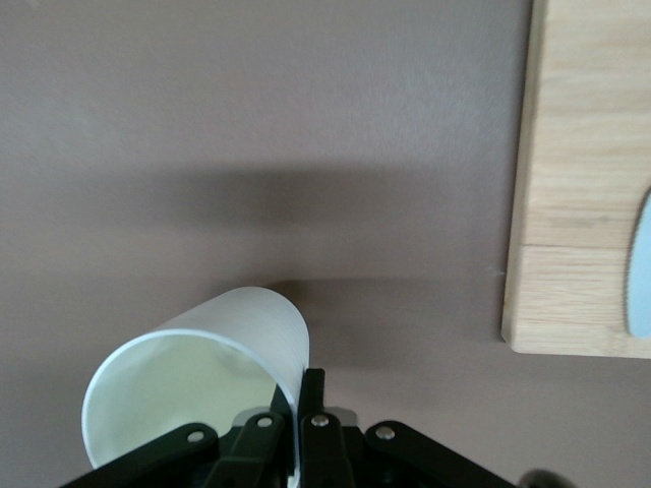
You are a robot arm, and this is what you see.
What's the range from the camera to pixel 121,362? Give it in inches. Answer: 5.6 inches.
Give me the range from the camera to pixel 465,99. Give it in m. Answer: 0.180 meters.
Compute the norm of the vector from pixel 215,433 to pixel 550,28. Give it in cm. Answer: 19.4 centimeters.
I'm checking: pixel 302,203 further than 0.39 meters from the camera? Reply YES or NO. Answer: NO.
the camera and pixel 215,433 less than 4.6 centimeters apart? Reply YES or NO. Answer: NO.
